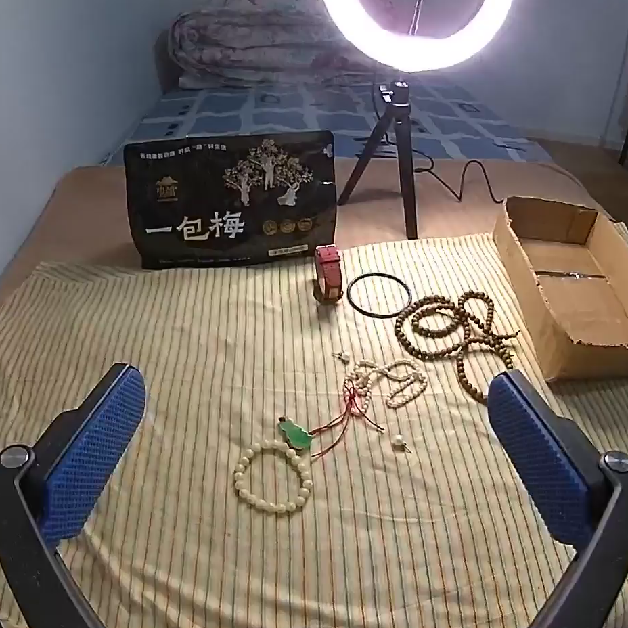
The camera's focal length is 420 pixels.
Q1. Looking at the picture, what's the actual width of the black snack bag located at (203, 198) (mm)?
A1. around 144mm

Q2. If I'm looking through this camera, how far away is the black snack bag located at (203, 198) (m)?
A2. around 0.445m

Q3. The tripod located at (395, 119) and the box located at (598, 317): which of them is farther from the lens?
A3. the tripod

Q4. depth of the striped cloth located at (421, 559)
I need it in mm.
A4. around 224mm

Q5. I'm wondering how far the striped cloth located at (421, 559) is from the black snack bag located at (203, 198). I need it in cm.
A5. around 40.0cm

